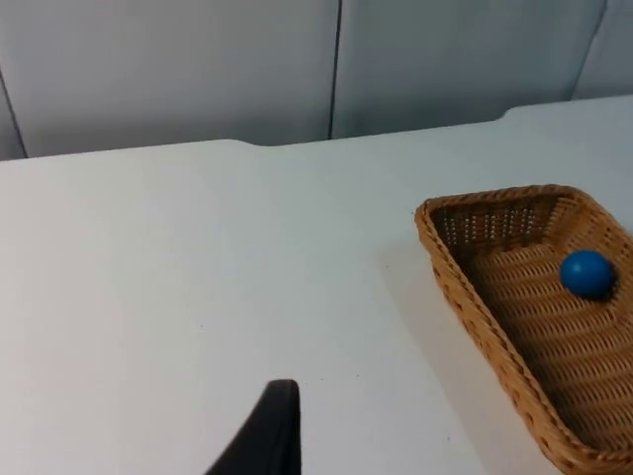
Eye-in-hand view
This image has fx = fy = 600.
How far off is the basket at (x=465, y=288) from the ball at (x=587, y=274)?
13.9 cm
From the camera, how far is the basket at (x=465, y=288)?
51.3 cm
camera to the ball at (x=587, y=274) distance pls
57.0 cm
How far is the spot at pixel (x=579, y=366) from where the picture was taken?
52.7 cm
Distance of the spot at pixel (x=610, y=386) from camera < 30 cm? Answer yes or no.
No
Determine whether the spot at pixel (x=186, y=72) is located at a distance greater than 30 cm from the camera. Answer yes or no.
Yes
